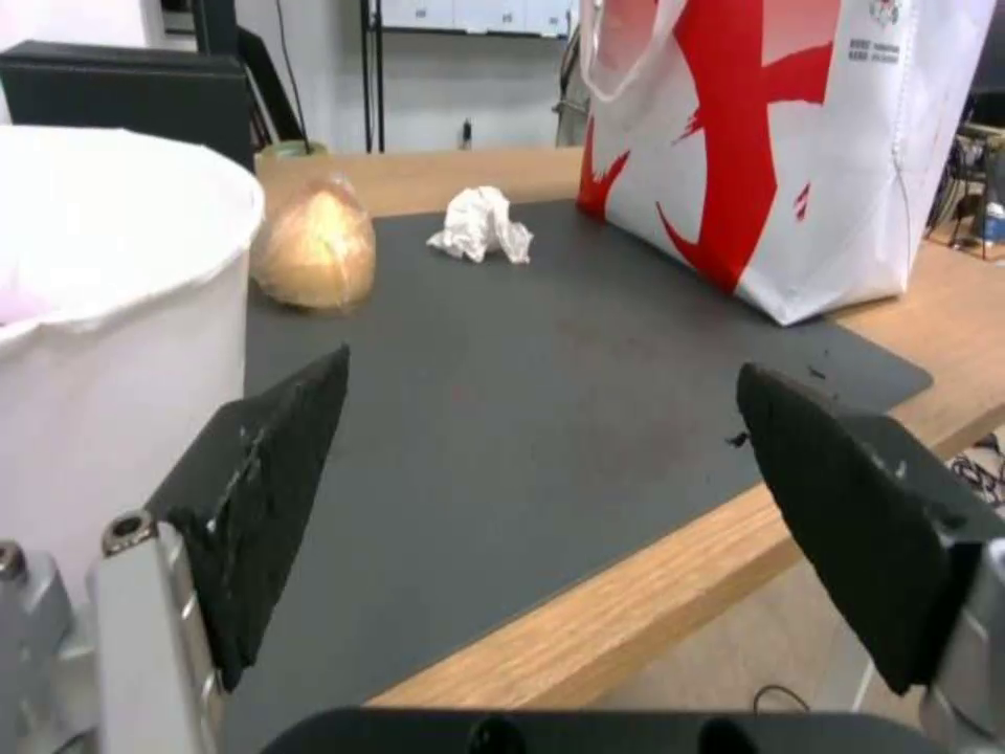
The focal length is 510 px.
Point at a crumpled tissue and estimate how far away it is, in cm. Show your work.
Pixel: (478, 224)
Edge pixels: (443, 218), (530, 231)
Span in pixels = sqrt((530 - 443)**2 + (231 - 218)**2) = 88 px
Actual span ~ 8.0 cm
Distance from the camera = focal length * actual span / span in pixels = 510 * 8.0 / 88 = 46.4 cm
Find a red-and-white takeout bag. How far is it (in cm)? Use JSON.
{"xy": [797, 136], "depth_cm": 37.3}
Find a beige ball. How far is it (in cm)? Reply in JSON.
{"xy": [314, 246], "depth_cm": 35.0}
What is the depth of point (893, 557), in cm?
8.3
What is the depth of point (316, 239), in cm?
35.3
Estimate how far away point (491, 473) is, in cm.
26.1
